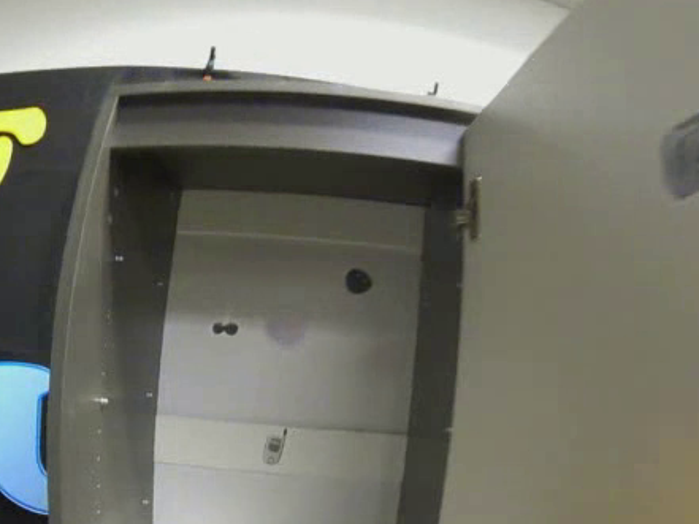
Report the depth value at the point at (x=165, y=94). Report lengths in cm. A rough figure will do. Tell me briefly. In this image, the depth of the point at (x=165, y=94) is roughly 47 centimetres.
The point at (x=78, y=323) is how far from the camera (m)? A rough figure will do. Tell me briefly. The camera sees the point at (x=78, y=323) at a depth of 0.39 metres.
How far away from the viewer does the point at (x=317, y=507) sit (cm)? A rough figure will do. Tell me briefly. From the lens, the point at (x=317, y=507) is about 60 centimetres away.
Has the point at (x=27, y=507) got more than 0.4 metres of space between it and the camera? yes
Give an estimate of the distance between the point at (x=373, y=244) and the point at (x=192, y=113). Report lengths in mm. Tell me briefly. Going straight from the point at (x=373, y=244) to the point at (x=192, y=113) covers 334 millimetres.
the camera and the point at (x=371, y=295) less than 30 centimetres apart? no
